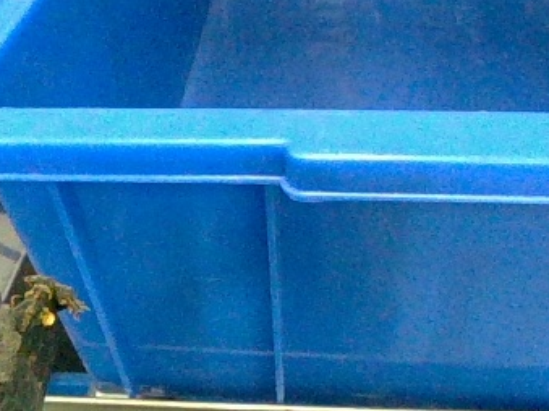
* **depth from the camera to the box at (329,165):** 7 in
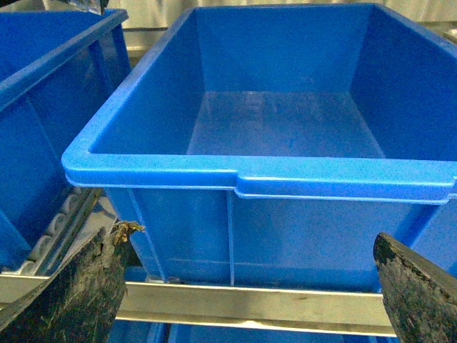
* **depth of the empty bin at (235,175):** 6 in
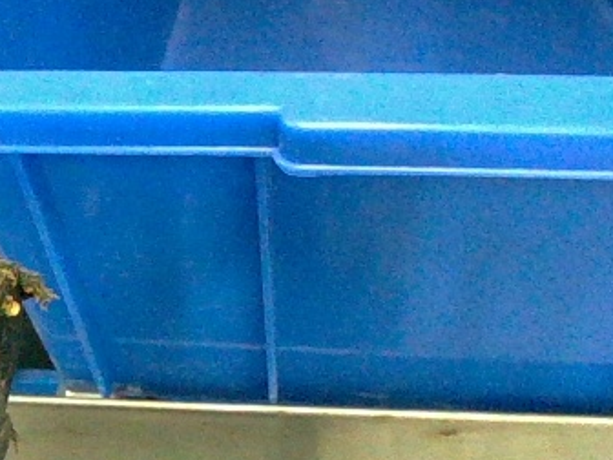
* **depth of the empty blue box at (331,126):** 7 in
